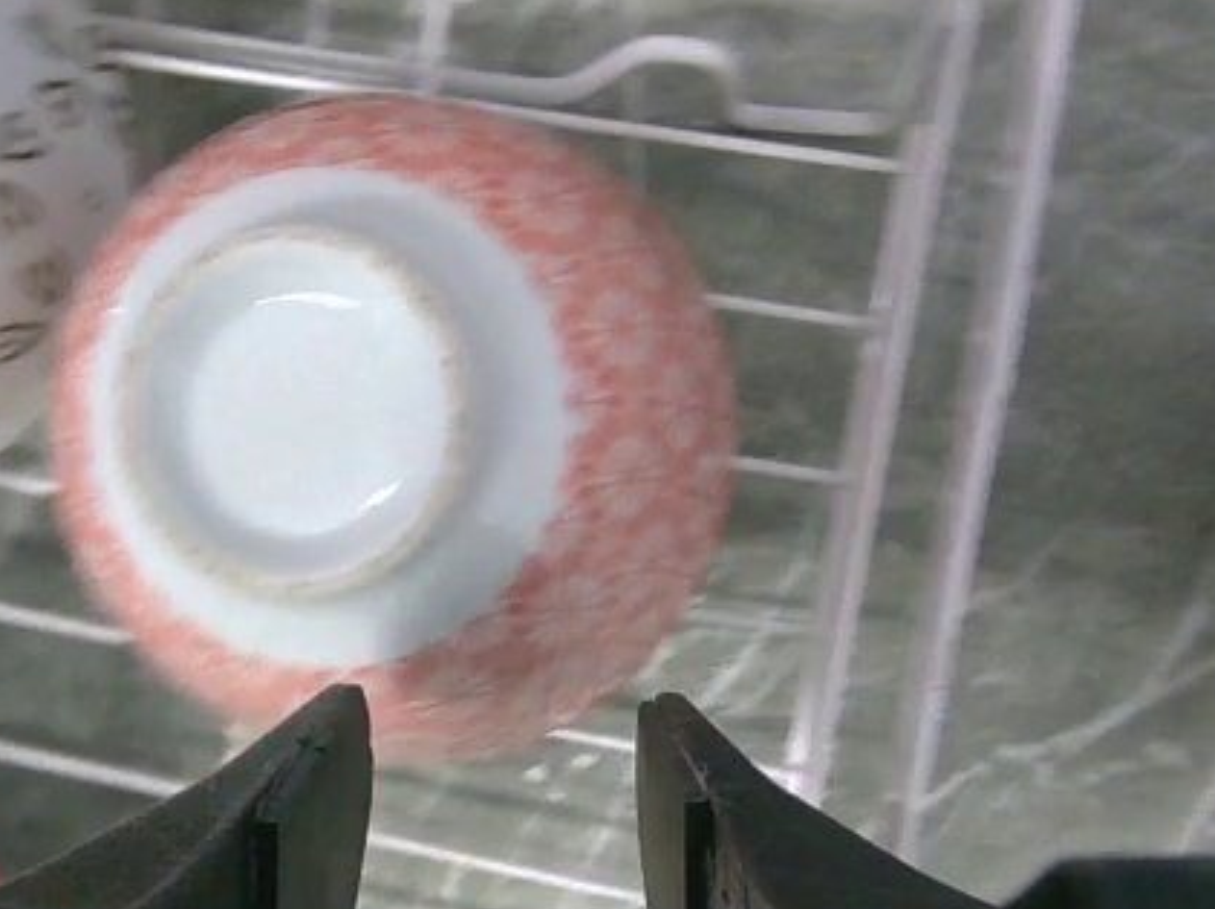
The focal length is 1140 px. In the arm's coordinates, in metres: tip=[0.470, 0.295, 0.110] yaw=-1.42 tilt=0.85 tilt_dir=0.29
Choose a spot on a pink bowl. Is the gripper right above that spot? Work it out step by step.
Pink bowl: pixel (468, 670)
Where the gripper would land: (536, 690)
Gap right in the picture: about -0.010 m
Gap up in the picture: about 0.003 m
Picture right, in the arm's axes = (cos(yaw), sin(yaw)) = (cos(-1.42), sin(-1.42)) = (0.150, -0.989)
Picture up, in the arm's axes = (-sin(yaw), cos(yaw)) = (0.989, 0.150)
Move = gap right * picture right + gap up * picture up = -0.010 * (0.150, -0.989) + 0.003 * (0.989, 0.150) = (0.001, 0.010) m
New position = tip + move = (0.470, 0.295) + (0.001, 0.010) = (0.471, 0.305) m
Distance to move = sqrt(0.001^2 + 0.010^2) = 0.010 m
Lined up (within 0.02 m)? 0.010 < 0.02, so yes
